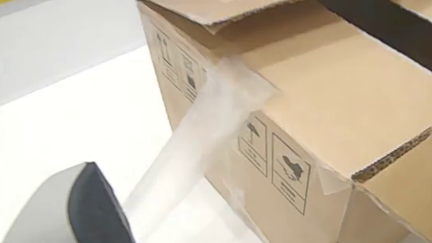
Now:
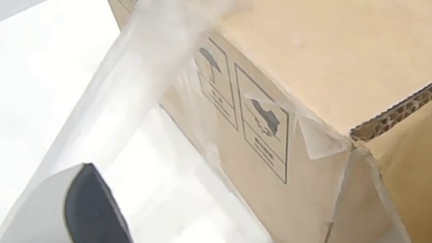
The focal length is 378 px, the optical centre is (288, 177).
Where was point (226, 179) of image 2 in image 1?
[246, 218]
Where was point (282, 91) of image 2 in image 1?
[306, 150]
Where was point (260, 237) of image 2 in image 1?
out of view
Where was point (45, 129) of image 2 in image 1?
hidden
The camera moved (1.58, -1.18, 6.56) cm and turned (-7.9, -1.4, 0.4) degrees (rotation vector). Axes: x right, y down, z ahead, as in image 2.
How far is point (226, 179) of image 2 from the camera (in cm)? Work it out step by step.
Match in image 1: (246, 218)
Lens distortion: small
Corrected for the turn = (246, 218) rotated by (7.9, 1.4, -0.4) degrees = (256, 166)
Disparity in x = 256 − 226 = 30 px
Pixels from centre = 256 − 288 = -32 px
Depth = (focal length × move right − pixels from centre × move ahead) / disparity = (378 × 1.58 − (-32) × 6.56) / 30 = (597.24 − (-209.92)) / 30 = 807.16 / 30 = 26.9 cm
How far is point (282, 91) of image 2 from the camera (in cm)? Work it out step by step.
Match in image 1: (306, 150)
Lens distortion: small
Corrected for the turn = (306, 150) rotated by (7.9, 1.4, -0.4) degrees = (315, 97)
Disparity in x = 315 − 282 = 33 px
Pixels from centre = 315 − 288 = 27 px
Depth = (focal length × move right − pixels from centre × move ahead) / disparity = (378 × 1.58 − 27 × 6.56) / 33 = (597.24 − 177.12) / 33 = 420.12 / 33 = 12.7 cm
